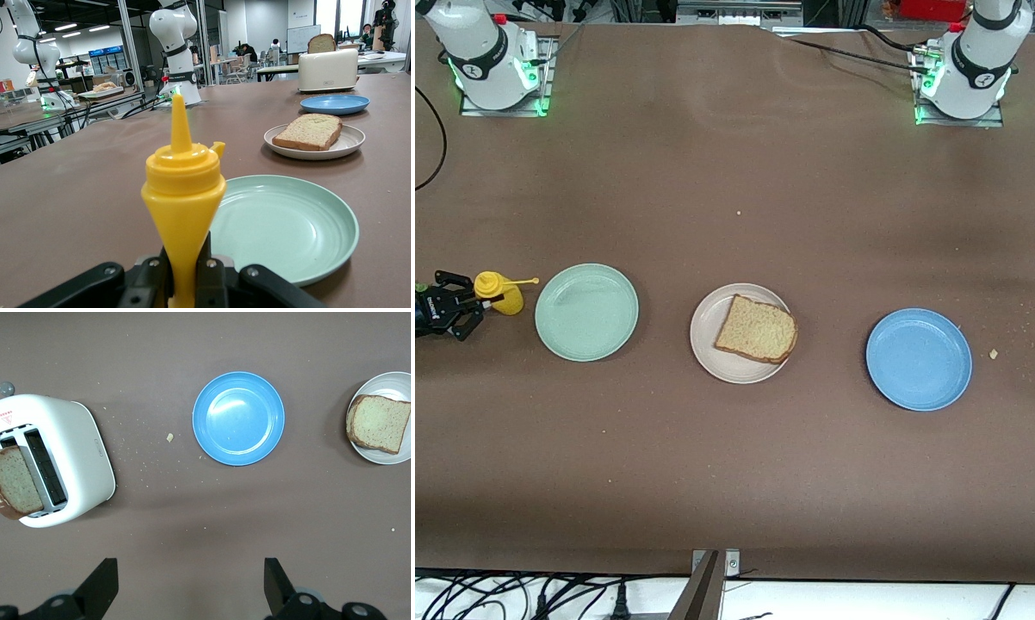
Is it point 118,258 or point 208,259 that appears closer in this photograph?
point 208,259

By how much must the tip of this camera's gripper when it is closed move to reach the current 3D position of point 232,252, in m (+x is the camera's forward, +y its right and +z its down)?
(0.105, 0.038, 0.046)

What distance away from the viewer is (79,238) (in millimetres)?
333

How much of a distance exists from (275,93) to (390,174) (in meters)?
0.872

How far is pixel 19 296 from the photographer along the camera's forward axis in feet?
0.834

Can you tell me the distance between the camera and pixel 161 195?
0.111 meters

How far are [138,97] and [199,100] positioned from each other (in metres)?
1.026

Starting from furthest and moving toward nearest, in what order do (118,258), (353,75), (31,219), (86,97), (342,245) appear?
(86,97)
(353,75)
(31,219)
(118,258)
(342,245)

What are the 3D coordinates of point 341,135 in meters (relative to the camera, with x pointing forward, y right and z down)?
(0.551, 0.299, -0.045)

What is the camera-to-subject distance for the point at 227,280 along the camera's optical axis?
10.9cm

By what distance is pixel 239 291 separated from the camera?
10.6 centimetres

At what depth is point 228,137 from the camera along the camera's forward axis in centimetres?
64.9

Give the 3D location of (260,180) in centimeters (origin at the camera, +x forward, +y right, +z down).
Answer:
(37.9, 8.2, 3.8)

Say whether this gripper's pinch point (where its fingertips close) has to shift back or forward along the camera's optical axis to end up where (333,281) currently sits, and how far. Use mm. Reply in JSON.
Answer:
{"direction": "forward", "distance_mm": 64}

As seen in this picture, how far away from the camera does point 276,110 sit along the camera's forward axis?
2.878 ft

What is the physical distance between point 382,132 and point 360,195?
0.987ft

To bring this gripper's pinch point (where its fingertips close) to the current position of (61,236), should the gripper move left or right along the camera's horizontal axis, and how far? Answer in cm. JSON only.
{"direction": "left", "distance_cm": 19.3}

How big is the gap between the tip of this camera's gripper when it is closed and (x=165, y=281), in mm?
51

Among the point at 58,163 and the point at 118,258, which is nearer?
the point at 118,258

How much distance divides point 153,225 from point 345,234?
0.234 metres

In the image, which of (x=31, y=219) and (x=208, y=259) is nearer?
(x=208, y=259)

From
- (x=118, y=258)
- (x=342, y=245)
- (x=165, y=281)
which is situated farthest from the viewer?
(x=118, y=258)

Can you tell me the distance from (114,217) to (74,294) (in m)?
0.290

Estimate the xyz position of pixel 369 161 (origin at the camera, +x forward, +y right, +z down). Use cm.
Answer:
(43.7, 28.7, 1.2)

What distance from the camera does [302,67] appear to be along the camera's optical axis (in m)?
1.054

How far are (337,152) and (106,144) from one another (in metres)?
0.596

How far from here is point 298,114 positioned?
0.794 meters
